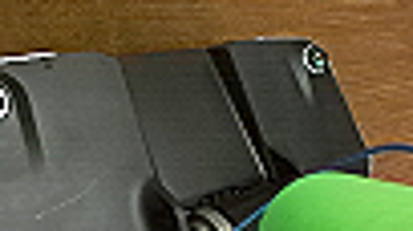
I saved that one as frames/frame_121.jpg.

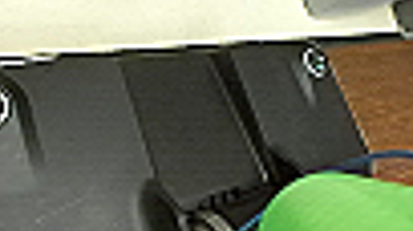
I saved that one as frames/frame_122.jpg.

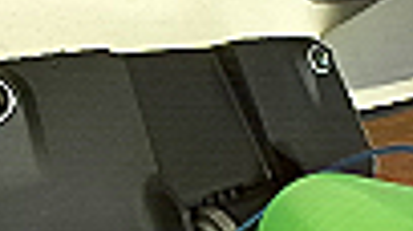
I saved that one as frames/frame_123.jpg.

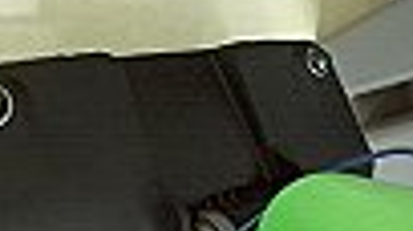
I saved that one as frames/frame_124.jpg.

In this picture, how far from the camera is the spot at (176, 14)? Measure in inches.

36.3 in

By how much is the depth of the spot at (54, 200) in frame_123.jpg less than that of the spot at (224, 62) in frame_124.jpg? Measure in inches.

8.2 in

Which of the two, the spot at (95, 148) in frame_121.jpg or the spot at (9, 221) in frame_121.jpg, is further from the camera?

The spot at (95, 148) in frame_121.jpg

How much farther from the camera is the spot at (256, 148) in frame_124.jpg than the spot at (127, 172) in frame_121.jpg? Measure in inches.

5.1 in

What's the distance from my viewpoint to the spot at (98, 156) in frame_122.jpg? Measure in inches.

17.7 in

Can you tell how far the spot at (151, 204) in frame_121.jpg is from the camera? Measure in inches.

17.3 in

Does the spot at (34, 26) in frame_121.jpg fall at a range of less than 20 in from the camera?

No

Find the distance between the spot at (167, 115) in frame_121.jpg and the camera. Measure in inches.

21.9 in

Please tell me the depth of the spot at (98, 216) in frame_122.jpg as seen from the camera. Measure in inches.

16.7 in

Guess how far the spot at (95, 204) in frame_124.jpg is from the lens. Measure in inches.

16.5 in

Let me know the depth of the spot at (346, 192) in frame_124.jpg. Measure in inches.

5.9 in

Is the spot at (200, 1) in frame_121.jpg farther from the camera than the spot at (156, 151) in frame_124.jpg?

Yes

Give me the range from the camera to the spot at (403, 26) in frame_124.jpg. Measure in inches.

35.4 in

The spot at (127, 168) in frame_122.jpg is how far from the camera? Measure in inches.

17.9 in

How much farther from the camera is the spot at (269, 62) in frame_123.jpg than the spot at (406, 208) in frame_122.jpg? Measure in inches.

20.4 in

